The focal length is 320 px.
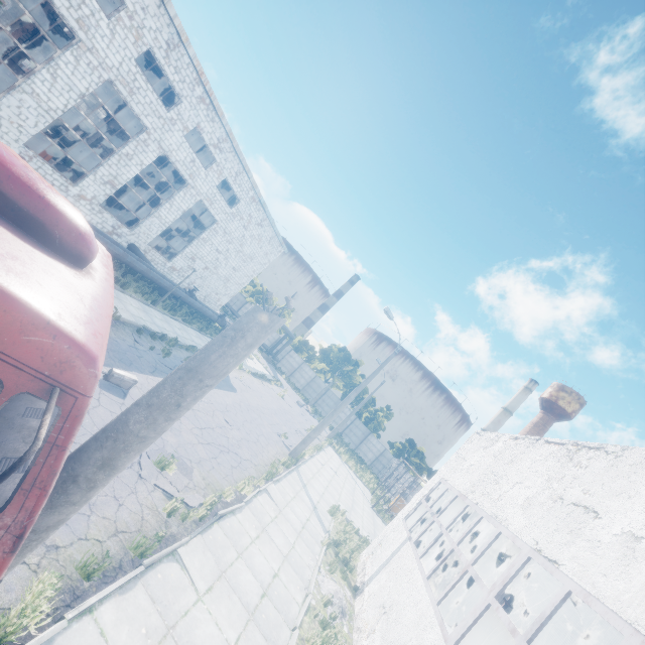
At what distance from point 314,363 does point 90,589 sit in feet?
161

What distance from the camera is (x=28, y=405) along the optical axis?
2719 mm

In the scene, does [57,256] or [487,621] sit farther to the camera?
[487,621]

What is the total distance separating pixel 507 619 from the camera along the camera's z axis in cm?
557

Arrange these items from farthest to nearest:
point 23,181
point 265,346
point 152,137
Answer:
1. point 265,346
2. point 152,137
3. point 23,181

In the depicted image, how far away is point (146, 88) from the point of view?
16.9 m

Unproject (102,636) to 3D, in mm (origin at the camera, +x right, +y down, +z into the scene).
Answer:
(-2979, 4247, 4363)

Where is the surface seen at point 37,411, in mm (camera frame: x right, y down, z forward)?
(-2388, 748, 2705)

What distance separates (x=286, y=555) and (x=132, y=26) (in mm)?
22679

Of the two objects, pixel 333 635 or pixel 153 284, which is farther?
pixel 153 284

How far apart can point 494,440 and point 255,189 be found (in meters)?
24.6

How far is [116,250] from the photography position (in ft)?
56.2

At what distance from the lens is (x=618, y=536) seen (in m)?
5.08

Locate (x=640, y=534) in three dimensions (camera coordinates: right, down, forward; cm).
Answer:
(474, 317, 481)

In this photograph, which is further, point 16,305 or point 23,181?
point 23,181

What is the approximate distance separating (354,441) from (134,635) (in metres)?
44.4

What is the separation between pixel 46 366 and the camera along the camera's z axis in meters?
1.67

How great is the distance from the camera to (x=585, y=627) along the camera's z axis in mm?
12867

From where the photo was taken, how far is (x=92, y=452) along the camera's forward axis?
3.15m

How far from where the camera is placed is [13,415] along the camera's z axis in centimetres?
256

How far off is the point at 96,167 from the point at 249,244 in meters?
15.0

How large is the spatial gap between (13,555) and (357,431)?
4775cm

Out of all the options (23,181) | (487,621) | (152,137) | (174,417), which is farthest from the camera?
(152,137)
